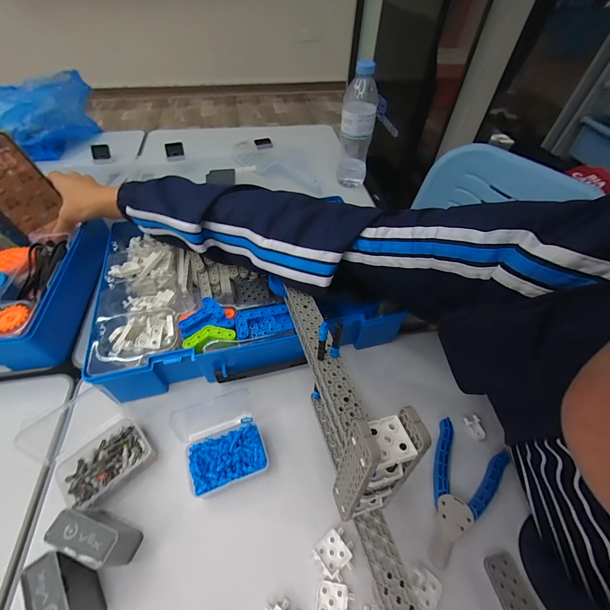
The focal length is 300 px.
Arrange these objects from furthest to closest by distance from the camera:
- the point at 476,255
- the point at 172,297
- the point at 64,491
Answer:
the point at 172,297 → the point at 64,491 → the point at 476,255

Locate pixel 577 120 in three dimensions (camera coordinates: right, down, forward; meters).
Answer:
(1.106, -0.748, 1.218)

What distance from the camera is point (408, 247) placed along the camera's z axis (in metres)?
0.25

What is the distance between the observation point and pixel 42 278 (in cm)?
38.2

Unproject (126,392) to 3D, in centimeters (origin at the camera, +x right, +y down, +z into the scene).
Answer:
(-19.8, 9.7, 33.4)

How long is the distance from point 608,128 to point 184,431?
169.9 cm

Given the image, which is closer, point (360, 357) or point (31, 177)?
point (360, 357)

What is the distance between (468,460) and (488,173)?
0.63 meters

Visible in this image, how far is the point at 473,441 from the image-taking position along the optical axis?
0.33 metres

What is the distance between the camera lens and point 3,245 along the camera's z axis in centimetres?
42.7

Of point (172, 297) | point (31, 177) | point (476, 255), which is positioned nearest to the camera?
point (476, 255)

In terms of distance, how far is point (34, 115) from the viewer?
2.102 feet

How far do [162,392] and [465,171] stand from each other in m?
0.76

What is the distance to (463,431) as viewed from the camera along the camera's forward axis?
337 mm

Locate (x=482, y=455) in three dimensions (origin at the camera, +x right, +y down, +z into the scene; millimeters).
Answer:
(192, 163, 325)

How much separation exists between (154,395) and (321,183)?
0.54 meters

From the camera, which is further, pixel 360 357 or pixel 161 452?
pixel 360 357

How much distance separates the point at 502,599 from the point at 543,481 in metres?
0.12

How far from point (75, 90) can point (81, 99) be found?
2.3 cm

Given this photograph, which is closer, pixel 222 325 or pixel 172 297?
pixel 222 325

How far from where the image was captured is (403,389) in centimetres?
37.0

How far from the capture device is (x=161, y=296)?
0.39 m

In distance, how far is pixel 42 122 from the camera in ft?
2.15
